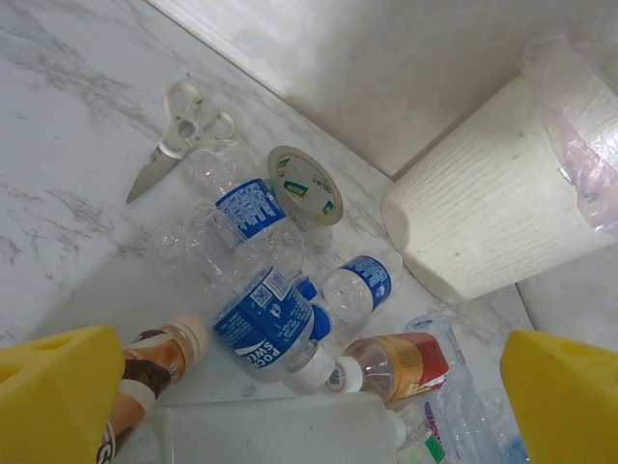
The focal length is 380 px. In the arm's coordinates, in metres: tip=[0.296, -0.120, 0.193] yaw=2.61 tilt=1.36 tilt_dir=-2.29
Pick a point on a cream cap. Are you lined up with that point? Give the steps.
Cream cap: pixel (194, 336)
Spot straight below the gripper: (120, 451)
Error right in the image ≈ 0.028 m
Error up in the image ≈ 0.073 m
Image right, in the arm's axes = (cos(yaw), sin(yaw)) = (cos(2.61), sin(2.61)) = (-0.862, 0.507)
Image up, in the arm's axes = (-sin(yaw), cos(yaw)) = (-0.507, -0.862)
Move = error right × image right + error up × image up = 0.028 × (-0.862, 0.507) + 0.073 × (-0.507, -0.862) = (-0.061, -0.049) m
Target = tip + move = (0.296, -0.120) + (-0.061, -0.049) = (0.235, -0.169) m
Distance to move = √((-0.061)² + (-0.049)²) = 0.078 m
Lined up (within 0.02 m)? 0.078 ≥ 0.02, so no
